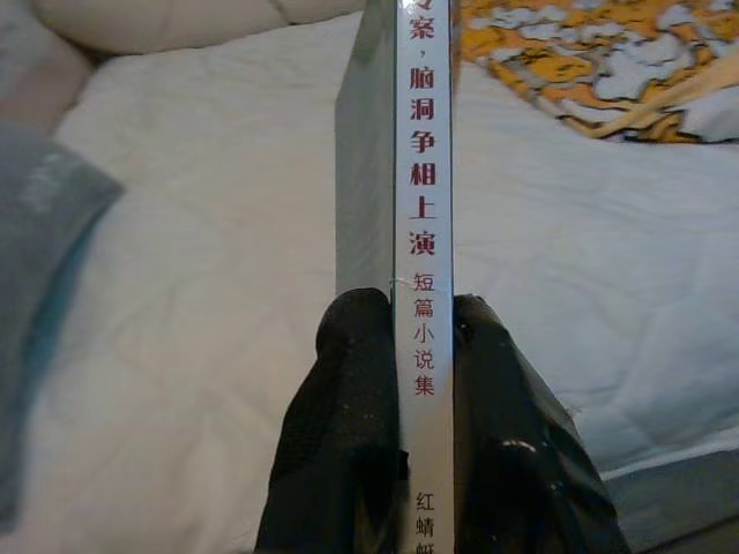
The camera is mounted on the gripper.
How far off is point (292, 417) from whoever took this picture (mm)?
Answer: 67 mm.
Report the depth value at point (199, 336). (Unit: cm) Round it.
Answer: 37 cm.
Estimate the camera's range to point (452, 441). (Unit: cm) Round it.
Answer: 7 cm.
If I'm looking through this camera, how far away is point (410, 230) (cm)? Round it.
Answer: 8 cm.
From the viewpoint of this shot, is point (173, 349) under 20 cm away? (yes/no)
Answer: No.
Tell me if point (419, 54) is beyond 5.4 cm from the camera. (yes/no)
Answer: Yes.
